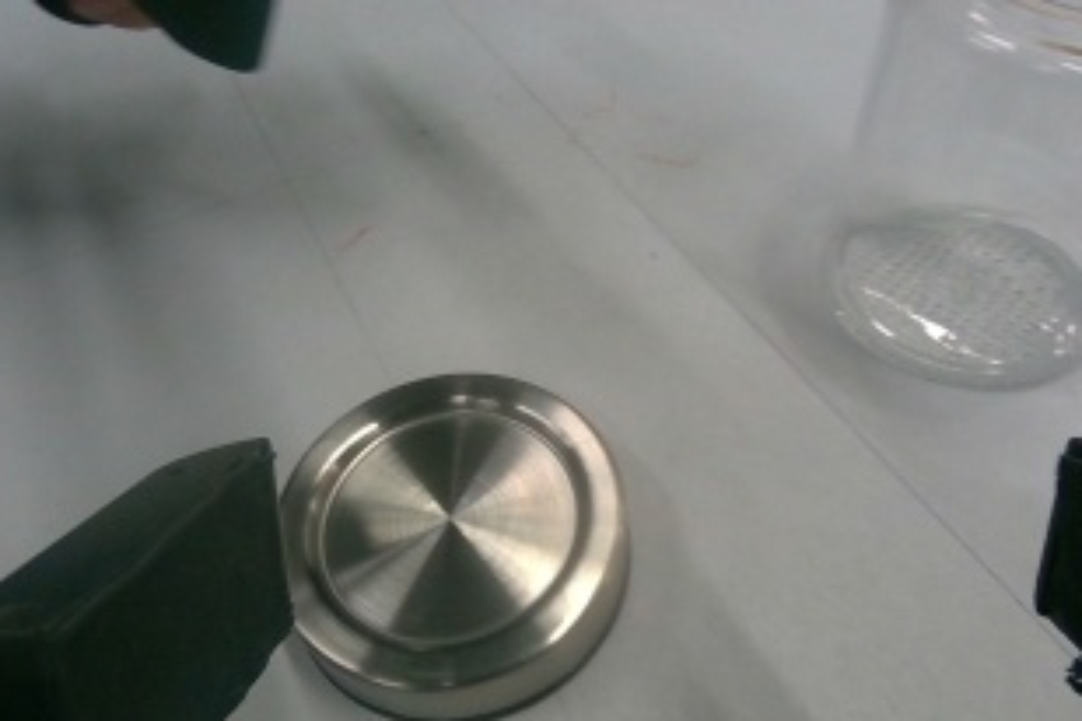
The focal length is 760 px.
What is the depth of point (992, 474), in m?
0.176
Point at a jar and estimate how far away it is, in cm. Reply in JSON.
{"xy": [1013, 211], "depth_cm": 23.0}
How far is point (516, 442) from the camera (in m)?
0.163
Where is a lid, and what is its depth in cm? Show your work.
Pixel: (456, 537)
Edge pixels: (434, 376), (477, 720)
Size in the image = √((477 - 434)² + (720 - 376)²) = 347 px
Real size ≈ 7.4 cm
Distance from the camera = focal length × real size / size in the image = 760 × 7.4 / 347 = 16.2 cm
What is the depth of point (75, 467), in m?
0.187
